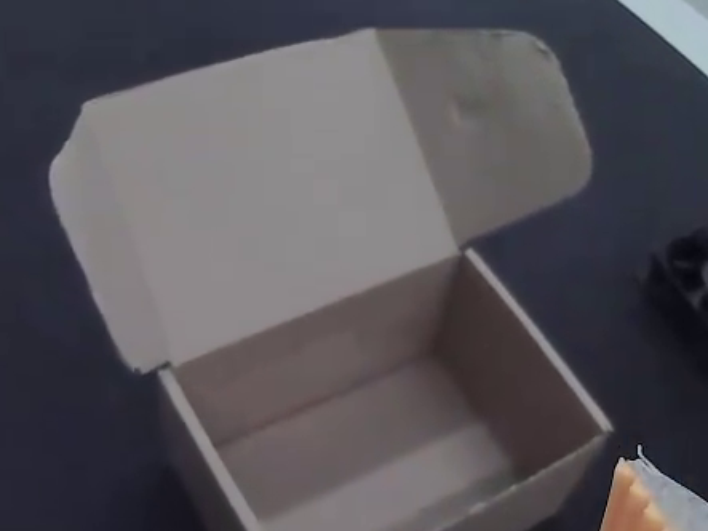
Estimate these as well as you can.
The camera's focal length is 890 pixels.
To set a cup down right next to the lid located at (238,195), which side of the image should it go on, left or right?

Left.

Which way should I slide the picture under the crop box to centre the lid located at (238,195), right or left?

Right.

